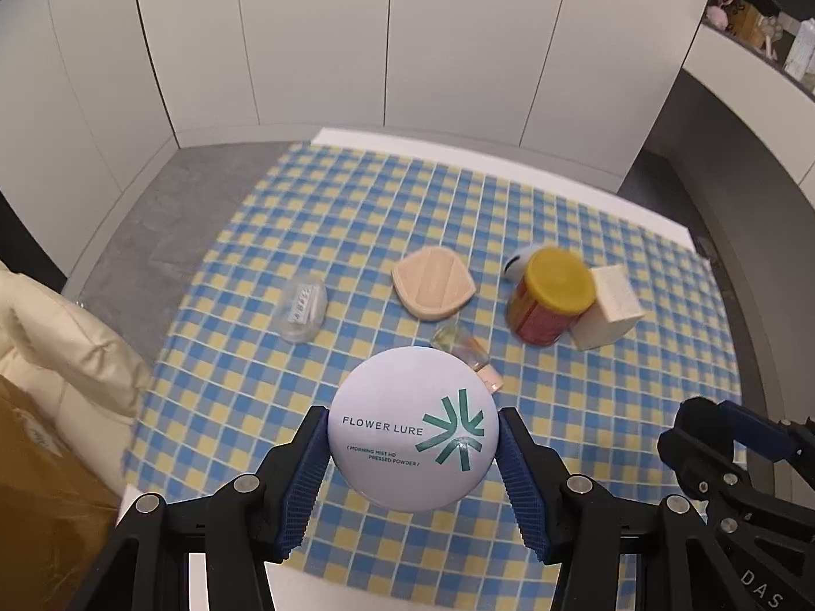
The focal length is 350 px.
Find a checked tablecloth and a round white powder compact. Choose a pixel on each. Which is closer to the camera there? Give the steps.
Checked tablecloth: at (309, 224), depth ≈ 32.4 cm
Round white powder compact: at (413, 429), depth ≈ 10.9 cm
Comparison: 10.9 < 32.4
Answer: round white powder compact
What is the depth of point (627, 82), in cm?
74.9
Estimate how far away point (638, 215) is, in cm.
38.3
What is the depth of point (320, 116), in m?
1.04
